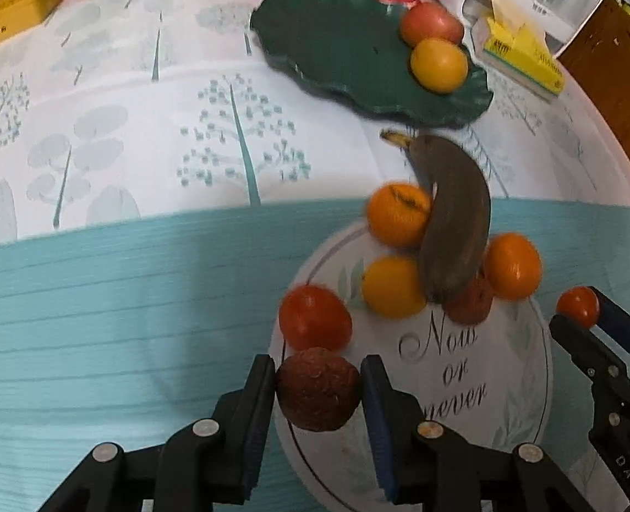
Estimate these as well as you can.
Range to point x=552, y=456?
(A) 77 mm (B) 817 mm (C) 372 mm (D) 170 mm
(D)

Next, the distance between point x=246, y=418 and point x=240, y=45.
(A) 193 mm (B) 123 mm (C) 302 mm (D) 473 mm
(C)

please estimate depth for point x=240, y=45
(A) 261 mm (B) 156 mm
(A)

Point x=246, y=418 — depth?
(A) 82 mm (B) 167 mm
(A)

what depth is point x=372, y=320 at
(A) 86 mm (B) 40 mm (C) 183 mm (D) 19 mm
(C)

